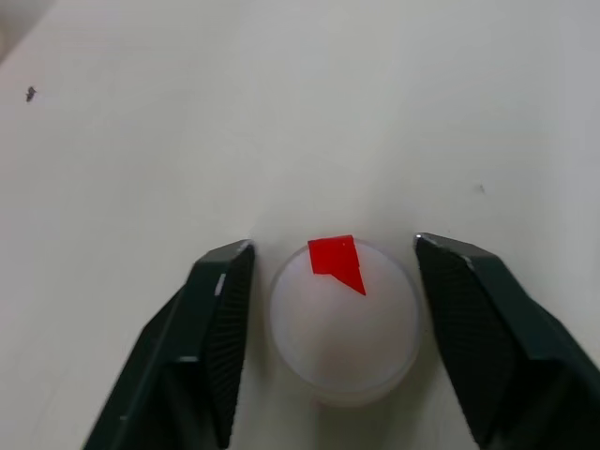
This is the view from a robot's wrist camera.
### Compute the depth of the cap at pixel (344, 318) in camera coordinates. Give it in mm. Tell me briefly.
Estimated at 88 millimetres.

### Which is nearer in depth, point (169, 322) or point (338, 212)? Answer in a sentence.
Point (169, 322) is closer to the camera.

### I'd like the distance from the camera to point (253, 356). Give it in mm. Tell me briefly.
Depth: 94 millimetres.

